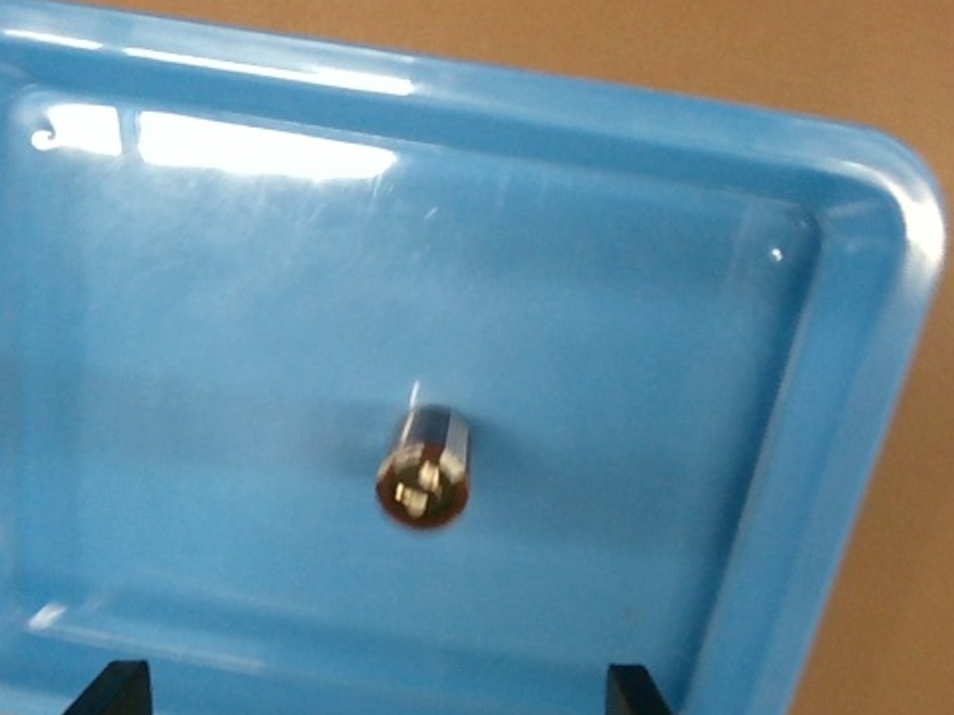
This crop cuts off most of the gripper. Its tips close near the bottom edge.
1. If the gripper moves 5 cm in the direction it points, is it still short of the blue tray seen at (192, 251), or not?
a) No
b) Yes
b
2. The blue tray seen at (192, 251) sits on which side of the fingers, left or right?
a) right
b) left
b
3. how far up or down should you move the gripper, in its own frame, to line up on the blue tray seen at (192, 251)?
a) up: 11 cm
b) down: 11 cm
a
